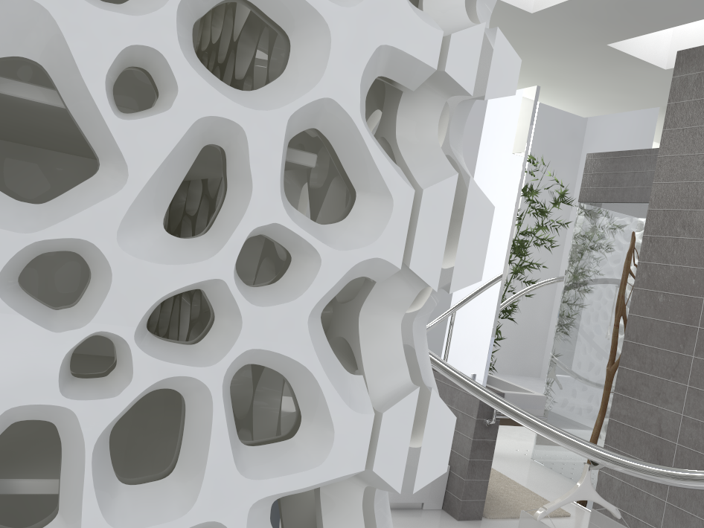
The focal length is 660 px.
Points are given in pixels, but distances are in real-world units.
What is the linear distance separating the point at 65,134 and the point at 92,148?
40 centimetres

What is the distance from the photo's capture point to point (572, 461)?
564 centimetres

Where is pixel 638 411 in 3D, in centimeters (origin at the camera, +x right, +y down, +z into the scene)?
(138, 71, 319)

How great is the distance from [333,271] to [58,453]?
18.9 inches

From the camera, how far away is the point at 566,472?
5.68 meters

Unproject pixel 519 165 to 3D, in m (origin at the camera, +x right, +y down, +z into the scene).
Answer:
(1.09, -0.64, 4.30)

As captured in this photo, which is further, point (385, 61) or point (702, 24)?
point (702, 24)

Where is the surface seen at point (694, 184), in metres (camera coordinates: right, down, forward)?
(1.60, -0.37, 3.11)

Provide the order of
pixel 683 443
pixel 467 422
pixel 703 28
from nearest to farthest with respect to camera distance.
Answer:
pixel 683 443 < pixel 467 422 < pixel 703 28

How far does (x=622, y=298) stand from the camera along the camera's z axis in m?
5.05

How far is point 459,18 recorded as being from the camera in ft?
3.04

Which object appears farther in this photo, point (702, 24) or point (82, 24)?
point (702, 24)

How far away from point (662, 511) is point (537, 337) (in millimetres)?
9991

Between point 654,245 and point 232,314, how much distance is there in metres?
2.96

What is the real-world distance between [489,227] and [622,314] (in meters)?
4.57

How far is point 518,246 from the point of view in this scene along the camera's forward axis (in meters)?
8.38

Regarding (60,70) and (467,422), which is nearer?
(60,70)

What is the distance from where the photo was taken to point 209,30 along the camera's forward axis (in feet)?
7.63

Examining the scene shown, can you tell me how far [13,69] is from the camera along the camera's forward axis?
146 centimetres

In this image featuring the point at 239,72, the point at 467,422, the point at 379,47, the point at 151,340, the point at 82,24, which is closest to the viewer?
the point at 82,24

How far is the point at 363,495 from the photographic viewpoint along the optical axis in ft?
3.50

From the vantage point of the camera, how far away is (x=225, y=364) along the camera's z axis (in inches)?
30.3

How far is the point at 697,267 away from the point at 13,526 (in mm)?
2864
